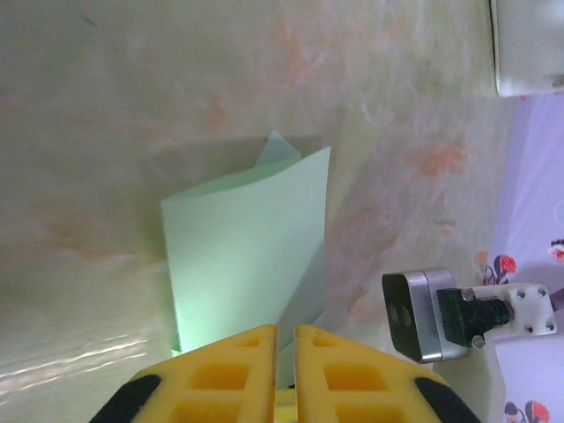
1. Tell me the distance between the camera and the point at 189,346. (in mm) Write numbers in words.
One hundred thirty-six millimetres
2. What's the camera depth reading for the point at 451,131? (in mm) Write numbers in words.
Three hundred twenty-eight millimetres
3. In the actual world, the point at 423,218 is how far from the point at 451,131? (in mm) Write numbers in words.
Ninety-two millimetres
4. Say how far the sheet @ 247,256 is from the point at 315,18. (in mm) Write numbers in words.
One hundred fourteen millimetres
